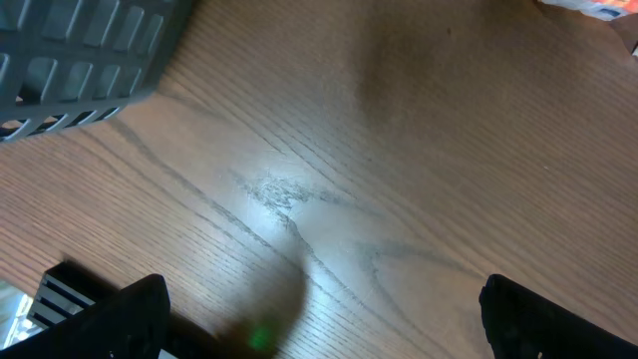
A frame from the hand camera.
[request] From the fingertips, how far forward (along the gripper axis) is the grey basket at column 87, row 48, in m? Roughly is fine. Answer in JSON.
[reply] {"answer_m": 0.10}
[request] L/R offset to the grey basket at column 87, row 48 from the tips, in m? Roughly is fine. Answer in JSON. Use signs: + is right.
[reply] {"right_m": -0.11}
